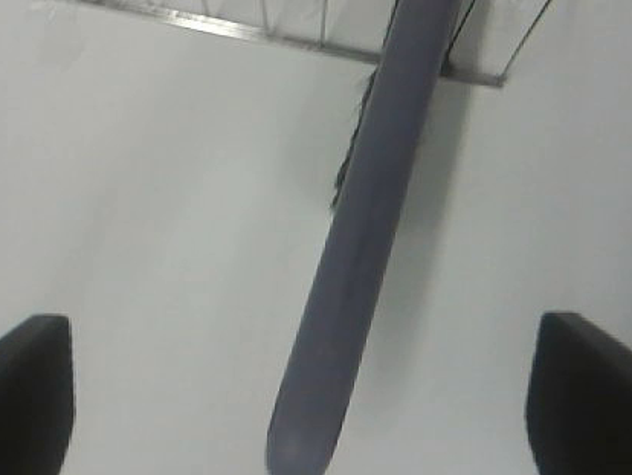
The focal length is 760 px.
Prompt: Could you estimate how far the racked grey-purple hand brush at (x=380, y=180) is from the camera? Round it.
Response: 0.33 meters.

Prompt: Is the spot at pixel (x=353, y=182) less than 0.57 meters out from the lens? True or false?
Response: True.

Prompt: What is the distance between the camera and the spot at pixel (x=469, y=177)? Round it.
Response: 0.46 meters.

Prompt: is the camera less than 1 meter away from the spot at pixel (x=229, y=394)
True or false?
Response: True.

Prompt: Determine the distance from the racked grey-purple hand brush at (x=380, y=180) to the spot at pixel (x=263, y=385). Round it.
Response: 0.17 meters.

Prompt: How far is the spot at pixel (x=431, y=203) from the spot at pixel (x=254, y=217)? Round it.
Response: 0.11 meters.

